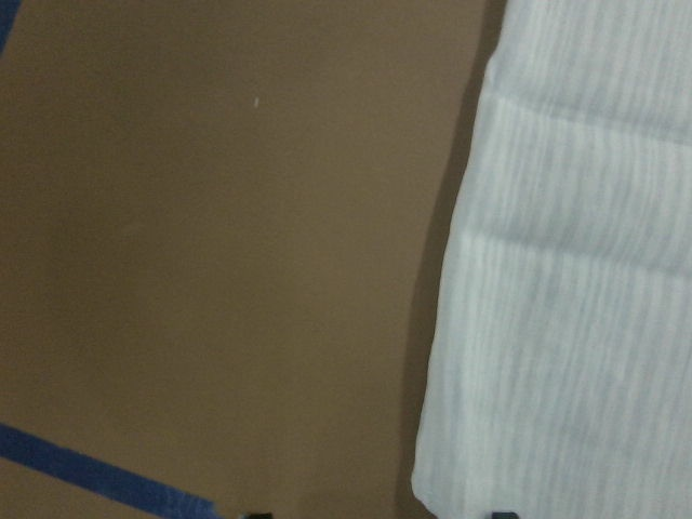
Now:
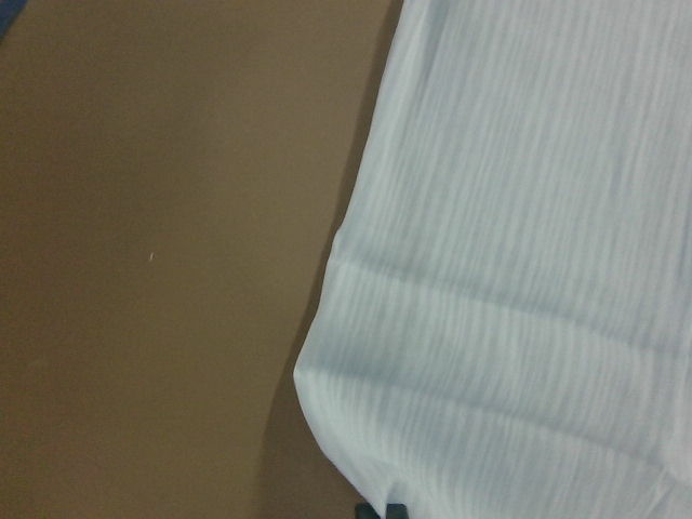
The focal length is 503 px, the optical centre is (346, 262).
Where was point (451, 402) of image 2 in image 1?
[642, 269]
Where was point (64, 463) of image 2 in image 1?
[167, 350]
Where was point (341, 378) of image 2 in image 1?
[501, 241]
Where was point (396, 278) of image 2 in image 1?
[562, 117]
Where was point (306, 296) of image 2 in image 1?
[449, 145]
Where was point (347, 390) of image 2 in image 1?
[510, 255]
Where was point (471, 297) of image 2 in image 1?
[662, 138]
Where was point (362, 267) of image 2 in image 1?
[521, 104]
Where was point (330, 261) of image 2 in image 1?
[483, 94]
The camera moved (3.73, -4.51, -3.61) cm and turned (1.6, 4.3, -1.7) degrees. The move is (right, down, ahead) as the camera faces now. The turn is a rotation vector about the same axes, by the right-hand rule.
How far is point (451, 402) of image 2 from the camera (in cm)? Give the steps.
In image 1: (642, 269)
Lens distortion: small
Without the rotation = (642, 269) rotated by (-1.6, -4.3, 1.7) degrees = (593, 290)
Shift in x = 593 - 451 = 142 px
Pixels from centre = 593 - 346 = 247 px
Depth = (focal length · move right - pixels from centre · move ahead) / shift = (503 · 3.73 - 247 · (-3.61)) / 142 = (1876.19 - (-891.67)) / 142 = 2767.86 / 142 = 19.5 cm
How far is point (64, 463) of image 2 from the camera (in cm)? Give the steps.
In image 1: (167, 350)
Lens distortion: small
Without the rotation = (167, 350) rotated by (-1.6, -4.3, 1.7) degrees = (119, 361)
Shift in y = 361 - 463 = -102 px
Pixels from centre = 361 - 262 = 99 px
Depth = (focal length · move down - pixels from centre · move ahead) / shift = (503 · (-4.51) - 99 · (-3.61)) / (-102) = (-2268.53 - (-357.39)) / (-102) = -1911.14 / (-102) = 18.7 cm
